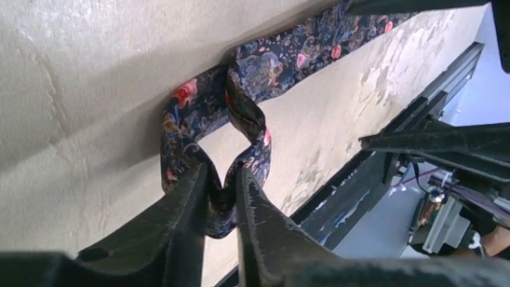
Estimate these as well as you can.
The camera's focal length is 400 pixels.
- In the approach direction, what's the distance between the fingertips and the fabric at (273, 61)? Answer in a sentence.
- Moving straight along its axis, the tool tip reaches the level of the fabric at (273, 61) after 3.3 in.
